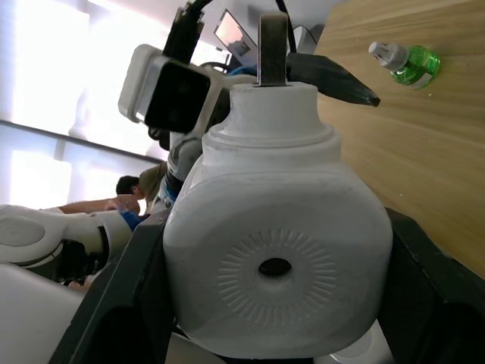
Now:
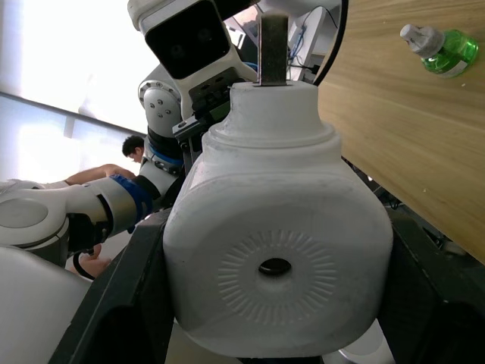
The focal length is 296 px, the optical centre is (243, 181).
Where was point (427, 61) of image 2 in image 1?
[395, 74]
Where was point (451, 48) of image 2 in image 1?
[416, 61]
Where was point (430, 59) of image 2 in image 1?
[398, 72]
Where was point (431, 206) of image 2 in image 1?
[408, 209]
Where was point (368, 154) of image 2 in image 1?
[349, 163]
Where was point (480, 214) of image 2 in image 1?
[451, 214]
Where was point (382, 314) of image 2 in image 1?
on the gripper
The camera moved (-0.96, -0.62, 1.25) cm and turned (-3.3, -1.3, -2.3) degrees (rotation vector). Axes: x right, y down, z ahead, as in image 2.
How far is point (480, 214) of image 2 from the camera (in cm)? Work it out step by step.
In image 1: (451, 214)
Lens distortion: too large to triangulate
Depth by eye ≈ 25.4 cm
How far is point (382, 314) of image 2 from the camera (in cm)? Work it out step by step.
In image 1: it moves with the camera, so can't triangulate
Depth by eye ≈ 8.1 cm
